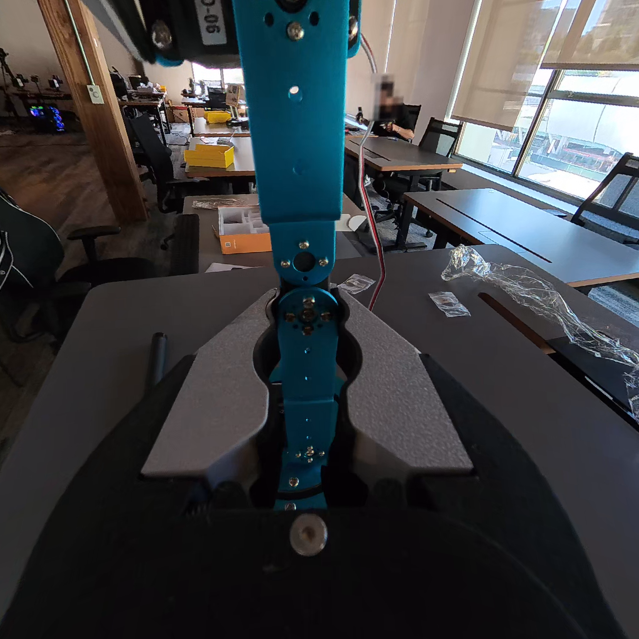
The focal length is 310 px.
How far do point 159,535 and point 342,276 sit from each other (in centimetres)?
48.9

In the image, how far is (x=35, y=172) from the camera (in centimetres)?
435.3

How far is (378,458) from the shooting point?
68mm

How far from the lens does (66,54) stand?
7.633 ft

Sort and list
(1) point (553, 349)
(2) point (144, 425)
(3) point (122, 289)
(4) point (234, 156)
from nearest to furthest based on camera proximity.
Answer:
(2) point (144, 425)
(1) point (553, 349)
(3) point (122, 289)
(4) point (234, 156)

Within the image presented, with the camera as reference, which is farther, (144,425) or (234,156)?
(234,156)

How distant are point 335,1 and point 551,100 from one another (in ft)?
15.233

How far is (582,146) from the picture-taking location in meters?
3.150

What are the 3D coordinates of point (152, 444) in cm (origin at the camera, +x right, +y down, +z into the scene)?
(-3.7, 2.8, 6.8)

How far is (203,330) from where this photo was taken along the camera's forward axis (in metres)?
0.401

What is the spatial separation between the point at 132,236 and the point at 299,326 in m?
3.403

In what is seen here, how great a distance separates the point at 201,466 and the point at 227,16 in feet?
0.348

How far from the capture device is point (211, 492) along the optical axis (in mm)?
64

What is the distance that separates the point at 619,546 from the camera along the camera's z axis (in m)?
0.239

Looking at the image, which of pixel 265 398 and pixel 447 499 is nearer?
pixel 447 499

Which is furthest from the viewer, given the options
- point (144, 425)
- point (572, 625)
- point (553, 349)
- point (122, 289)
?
point (122, 289)

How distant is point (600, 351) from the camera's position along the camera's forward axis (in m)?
0.403

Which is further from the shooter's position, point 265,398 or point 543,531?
point 265,398

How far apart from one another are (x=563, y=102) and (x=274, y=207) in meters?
4.569

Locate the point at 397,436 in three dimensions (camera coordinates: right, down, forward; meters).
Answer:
(0.017, 0.026, 0.070)

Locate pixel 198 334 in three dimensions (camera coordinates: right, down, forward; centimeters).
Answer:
(-15.6, 2.0, 39.5)

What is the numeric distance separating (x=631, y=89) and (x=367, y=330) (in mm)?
4212

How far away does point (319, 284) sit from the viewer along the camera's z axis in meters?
0.122
